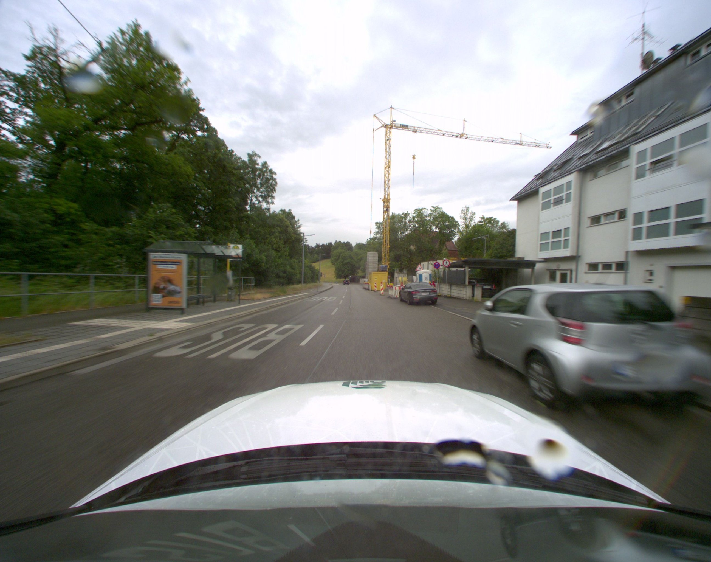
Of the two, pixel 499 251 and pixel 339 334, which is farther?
pixel 499 251

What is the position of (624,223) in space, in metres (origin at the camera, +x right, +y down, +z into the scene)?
(13.78, -2.87, 13.86)

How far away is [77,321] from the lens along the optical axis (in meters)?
7.57

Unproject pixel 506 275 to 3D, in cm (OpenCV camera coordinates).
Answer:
(1275, -33, 2321)

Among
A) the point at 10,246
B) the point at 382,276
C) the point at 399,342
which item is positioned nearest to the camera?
the point at 399,342

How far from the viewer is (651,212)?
1220cm

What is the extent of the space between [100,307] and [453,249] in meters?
66.1

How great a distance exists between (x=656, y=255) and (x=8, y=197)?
92.5 feet

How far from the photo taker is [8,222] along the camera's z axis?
10.7 m

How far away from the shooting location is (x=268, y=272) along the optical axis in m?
30.7

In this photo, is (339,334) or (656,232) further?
(656,232)

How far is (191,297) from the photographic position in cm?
1148

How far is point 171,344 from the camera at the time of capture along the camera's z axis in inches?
248

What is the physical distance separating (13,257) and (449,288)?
24.1m

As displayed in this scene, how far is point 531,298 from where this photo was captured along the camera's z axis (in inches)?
145

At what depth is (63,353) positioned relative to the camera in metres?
4.81

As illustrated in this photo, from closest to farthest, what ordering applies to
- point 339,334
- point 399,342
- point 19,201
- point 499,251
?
point 399,342
point 339,334
point 19,201
point 499,251

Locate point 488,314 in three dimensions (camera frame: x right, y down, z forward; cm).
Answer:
(228, 62, 476)

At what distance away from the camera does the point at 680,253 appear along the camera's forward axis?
11.5m

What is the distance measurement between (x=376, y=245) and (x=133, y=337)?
57.7 m

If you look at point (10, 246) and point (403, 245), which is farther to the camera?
point (403, 245)

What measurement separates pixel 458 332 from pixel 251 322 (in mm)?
7030

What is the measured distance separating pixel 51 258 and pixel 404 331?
1876cm
